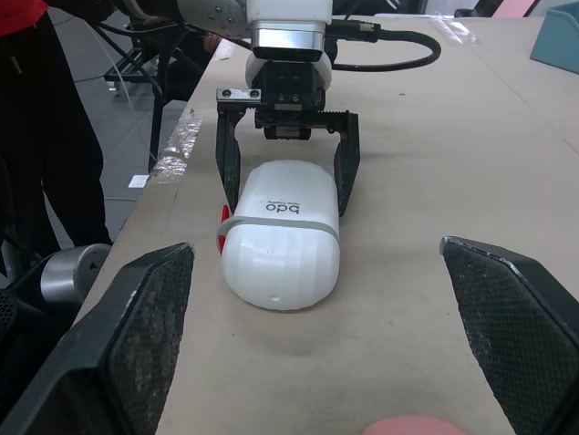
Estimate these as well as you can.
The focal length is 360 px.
In terms of distance from the camera, by what margin does pixel (94, 193) exceed pixel (32, 37)?
1: 41.7 cm 2: 28.2 cm
-> 2
Judging from the image, how far is pixel (265, 235) from pixel (94, 193)?
1: 50.3 cm 2: 283.6 cm 3: 89.5 cm 4: 159.3 cm
-> 3
Q: distance between pixel (546, 297) and pixel (32, 37)?
1: 58.6 cm 2: 85.2 cm 3: 123.8 cm
-> 2
Do you think pixel (247, 314) or pixel (546, 297) is closer to the camera?
1: pixel (247, 314) 2: pixel (546, 297)
-> 2
In terms of distance from the camera, does pixel (537, 113) exceed pixel (265, 235)?
1: Yes 2: No
-> 1
If I'm looking through this camera, how far away is pixel (317, 189)?
1: 22.5 cm 2: 5.3 cm 3: 10.9 cm
-> 1
what is distance between pixel (537, 113) and pixel (317, 189)
1: 32.2 cm 2: 54.5 cm 3: 19.0 cm
-> 1
